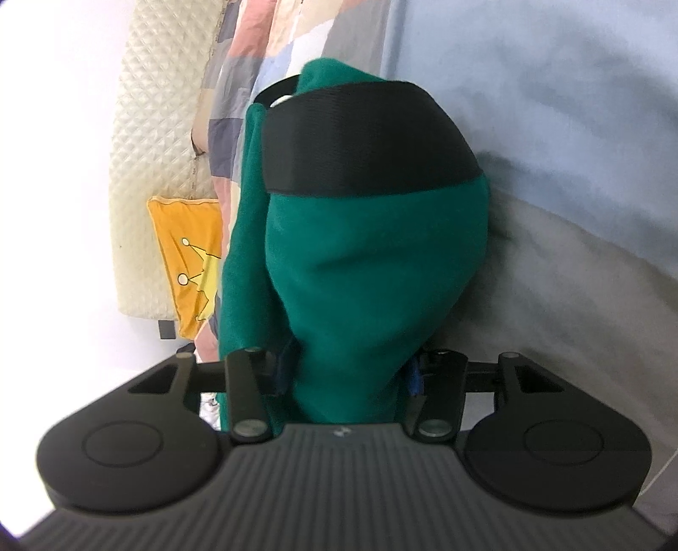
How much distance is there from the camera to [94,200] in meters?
0.988

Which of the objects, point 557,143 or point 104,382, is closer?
point 557,143

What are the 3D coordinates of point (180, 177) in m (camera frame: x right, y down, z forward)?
(-0.622, -0.320, 1.039)

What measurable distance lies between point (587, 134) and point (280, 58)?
61.9cm

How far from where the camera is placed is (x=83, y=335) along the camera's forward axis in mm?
1235

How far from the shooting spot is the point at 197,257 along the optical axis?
1.034m

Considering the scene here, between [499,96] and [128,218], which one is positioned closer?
[499,96]

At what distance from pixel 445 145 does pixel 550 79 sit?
0.222ft

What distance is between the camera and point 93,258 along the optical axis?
43.26 inches

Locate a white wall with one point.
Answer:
(55, 170)

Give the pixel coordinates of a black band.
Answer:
(365, 140)

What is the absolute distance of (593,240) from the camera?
83 millimetres

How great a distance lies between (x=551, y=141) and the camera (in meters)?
0.096

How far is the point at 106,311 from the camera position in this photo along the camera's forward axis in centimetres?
124.5

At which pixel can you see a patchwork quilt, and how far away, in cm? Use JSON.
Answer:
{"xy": [250, 76], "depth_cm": 65.8}

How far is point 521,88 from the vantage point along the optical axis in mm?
104

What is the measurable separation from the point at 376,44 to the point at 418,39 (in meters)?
0.069

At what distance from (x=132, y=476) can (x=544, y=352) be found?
131 millimetres

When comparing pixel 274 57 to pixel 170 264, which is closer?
pixel 274 57

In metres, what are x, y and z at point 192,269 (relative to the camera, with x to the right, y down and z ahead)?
(-0.565, 0.027, 1.064)
